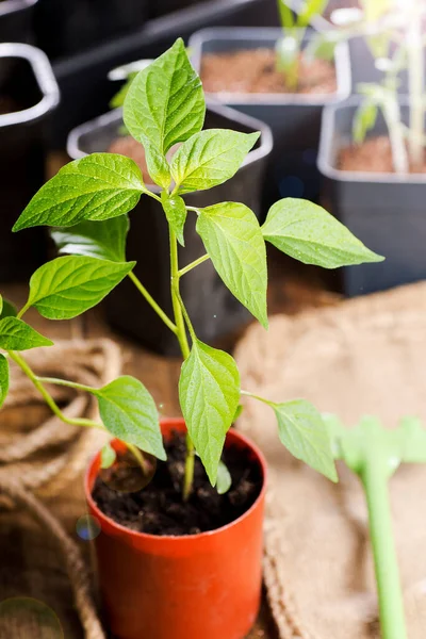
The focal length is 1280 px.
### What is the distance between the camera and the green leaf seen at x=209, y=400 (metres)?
0.475 metres.

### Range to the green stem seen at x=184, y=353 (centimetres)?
It's 51.7 centimetres away.

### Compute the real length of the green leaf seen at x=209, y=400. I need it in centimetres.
close to 5.2 centimetres

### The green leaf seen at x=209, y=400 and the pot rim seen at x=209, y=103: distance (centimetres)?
~32.3 centimetres

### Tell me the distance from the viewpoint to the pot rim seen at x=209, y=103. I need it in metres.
Looks like 0.756 metres.

